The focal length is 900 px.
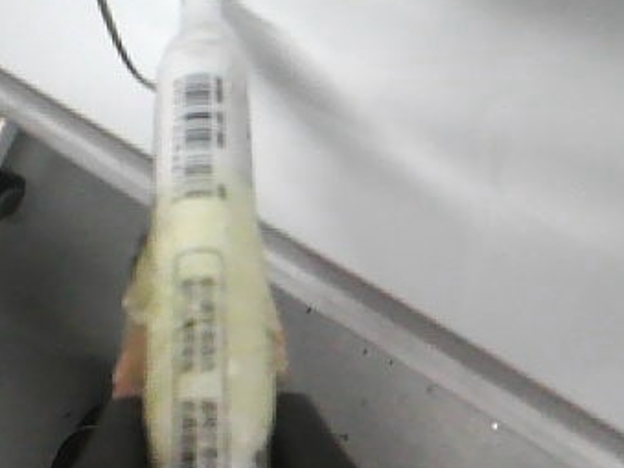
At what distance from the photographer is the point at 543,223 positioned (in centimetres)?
15.4

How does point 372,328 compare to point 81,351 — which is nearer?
point 372,328

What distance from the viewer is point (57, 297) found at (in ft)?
3.90

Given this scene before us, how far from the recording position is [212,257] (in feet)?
0.38

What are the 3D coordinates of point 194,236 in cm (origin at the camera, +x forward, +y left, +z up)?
(11.7, 1.5, 0.0)

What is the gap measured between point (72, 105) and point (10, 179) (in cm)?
103.4

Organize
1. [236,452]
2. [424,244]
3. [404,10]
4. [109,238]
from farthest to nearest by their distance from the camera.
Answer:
1. [109,238]
2. [424,244]
3. [404,10]
4. [236,452]

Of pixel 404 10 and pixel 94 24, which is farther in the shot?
pixel 94 24

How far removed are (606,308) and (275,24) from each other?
75mm

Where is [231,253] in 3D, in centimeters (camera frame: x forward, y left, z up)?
(11.6, 1.0, -0.3)

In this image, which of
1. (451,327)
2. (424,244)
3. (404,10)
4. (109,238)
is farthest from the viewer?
(109,238)

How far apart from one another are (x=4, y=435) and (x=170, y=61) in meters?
1.17

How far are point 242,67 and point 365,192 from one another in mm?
49

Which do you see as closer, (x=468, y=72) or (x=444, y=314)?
(x=468, y=72)

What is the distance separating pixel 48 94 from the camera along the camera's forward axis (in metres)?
0.23

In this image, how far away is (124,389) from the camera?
0.389ft

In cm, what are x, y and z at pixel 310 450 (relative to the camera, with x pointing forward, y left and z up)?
(9.8, 0.0, -2.3)

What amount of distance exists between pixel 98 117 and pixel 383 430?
2.895ft

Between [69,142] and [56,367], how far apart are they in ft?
3.29

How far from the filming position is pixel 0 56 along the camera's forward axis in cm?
23.1

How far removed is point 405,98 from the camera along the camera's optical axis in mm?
148

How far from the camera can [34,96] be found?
23.9cm

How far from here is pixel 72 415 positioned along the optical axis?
117.4 cm
